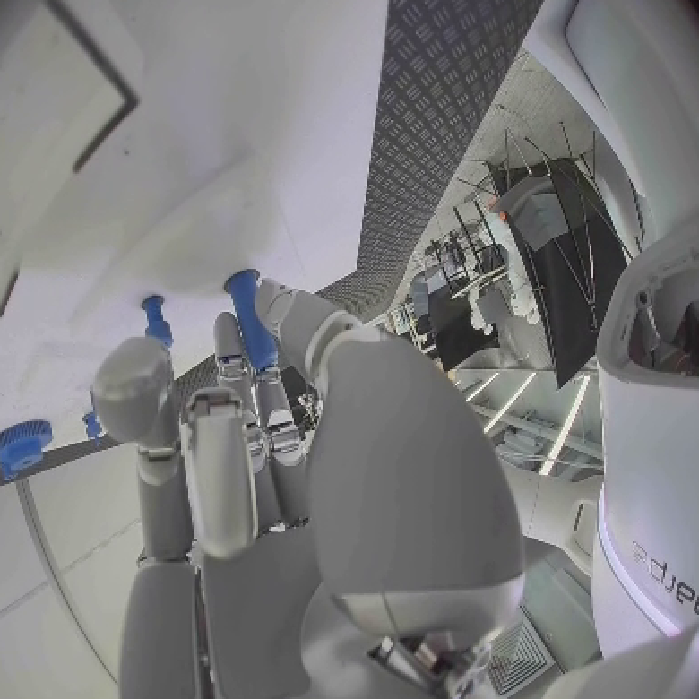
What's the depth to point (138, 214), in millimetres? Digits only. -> 57
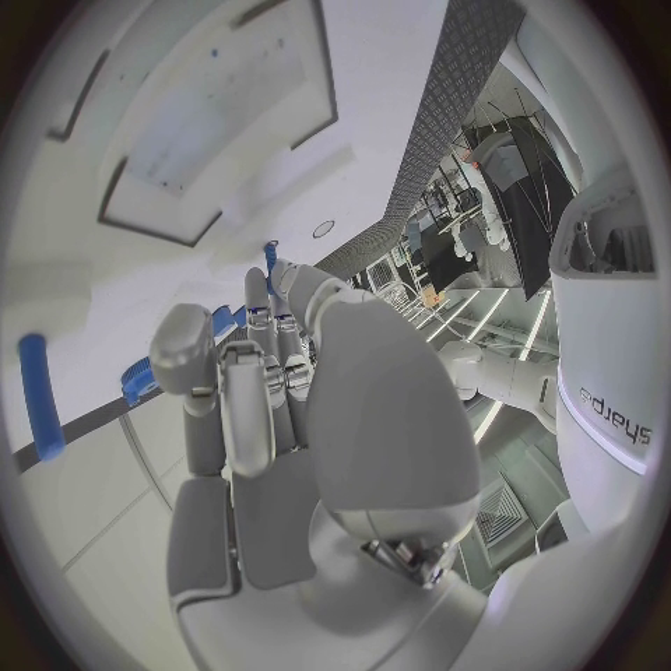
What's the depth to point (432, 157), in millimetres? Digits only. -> 142
